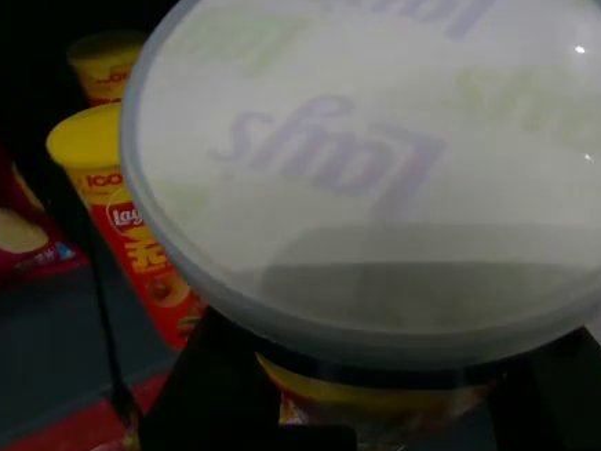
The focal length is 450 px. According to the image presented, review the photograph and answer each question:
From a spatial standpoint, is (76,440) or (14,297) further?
(14,297)

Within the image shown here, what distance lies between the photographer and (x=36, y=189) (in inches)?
20.99

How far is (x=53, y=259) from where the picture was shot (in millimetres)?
497

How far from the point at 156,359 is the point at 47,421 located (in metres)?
0.092

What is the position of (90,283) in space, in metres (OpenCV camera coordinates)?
(-0.218, 0.061, 0.490)

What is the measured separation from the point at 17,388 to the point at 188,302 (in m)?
0.178

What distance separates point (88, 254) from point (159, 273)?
0.220 meters

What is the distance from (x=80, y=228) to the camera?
542mm

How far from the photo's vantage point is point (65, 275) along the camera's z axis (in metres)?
0.501

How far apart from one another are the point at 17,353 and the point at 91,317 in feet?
0.220

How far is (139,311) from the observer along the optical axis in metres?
0.454

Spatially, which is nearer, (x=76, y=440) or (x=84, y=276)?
(x=76, y=440)

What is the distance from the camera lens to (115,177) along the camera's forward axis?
0.278 metres

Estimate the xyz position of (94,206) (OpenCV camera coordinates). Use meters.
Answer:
(-0.129, -0.012, 0.296)

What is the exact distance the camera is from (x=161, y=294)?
1.168ft

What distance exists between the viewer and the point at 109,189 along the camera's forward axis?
0.285 m
